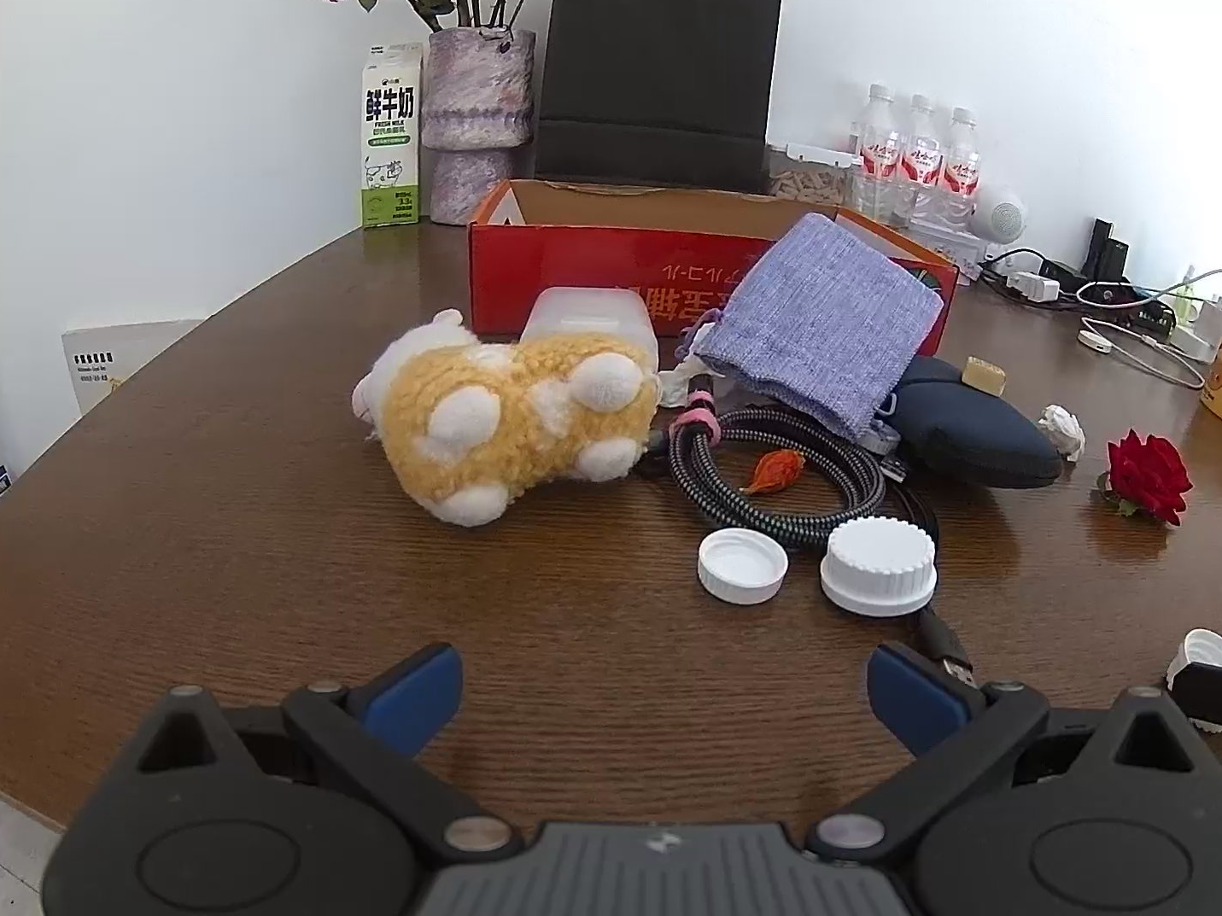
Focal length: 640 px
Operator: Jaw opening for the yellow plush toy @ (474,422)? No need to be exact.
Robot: 7 cm
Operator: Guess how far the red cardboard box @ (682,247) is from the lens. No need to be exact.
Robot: 37 cm
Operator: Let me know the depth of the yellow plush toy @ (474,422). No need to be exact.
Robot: 20 cm
